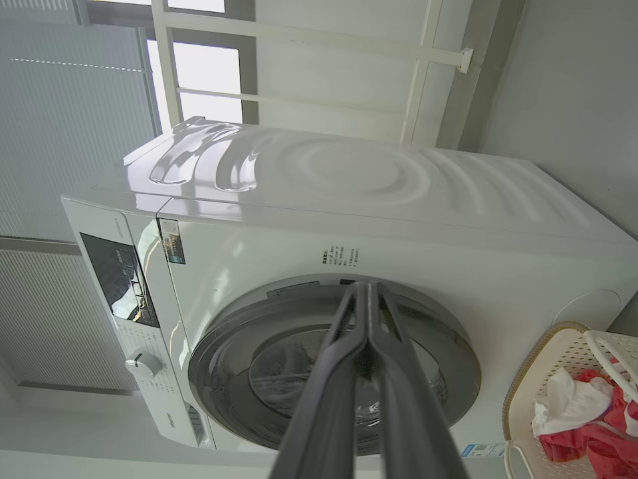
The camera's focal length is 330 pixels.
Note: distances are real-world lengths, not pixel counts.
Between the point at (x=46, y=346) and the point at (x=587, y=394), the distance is 2.807 m.
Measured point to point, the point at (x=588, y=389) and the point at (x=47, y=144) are 2.058 m apart.
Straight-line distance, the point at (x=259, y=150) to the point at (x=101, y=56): 1.192 m.
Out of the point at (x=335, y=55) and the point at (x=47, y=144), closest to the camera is the point at (x=335, y=55).
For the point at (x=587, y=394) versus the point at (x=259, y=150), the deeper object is the point at (x=259, y=150).
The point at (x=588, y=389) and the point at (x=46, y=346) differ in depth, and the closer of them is the point at (x=588, y=389).
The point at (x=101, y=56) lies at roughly 1.353 m from the camera.
